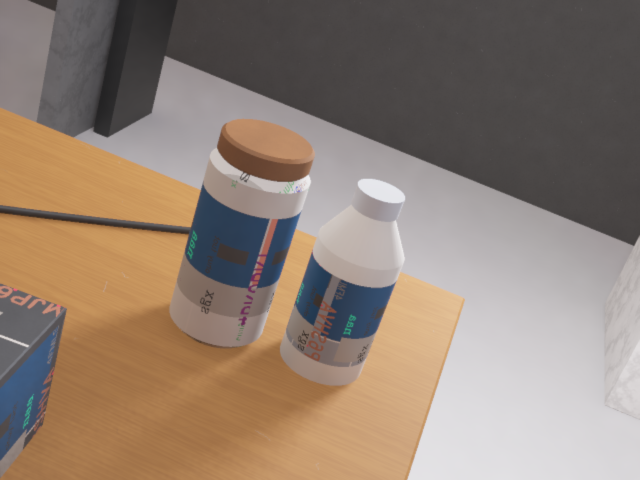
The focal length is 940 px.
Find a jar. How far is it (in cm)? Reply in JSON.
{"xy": [241, 232], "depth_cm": 55.0}
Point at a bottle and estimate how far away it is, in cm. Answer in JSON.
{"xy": [346, 287], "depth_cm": 56.2}
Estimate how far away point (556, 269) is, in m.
2.545
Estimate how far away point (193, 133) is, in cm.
262.5
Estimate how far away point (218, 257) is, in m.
0.560
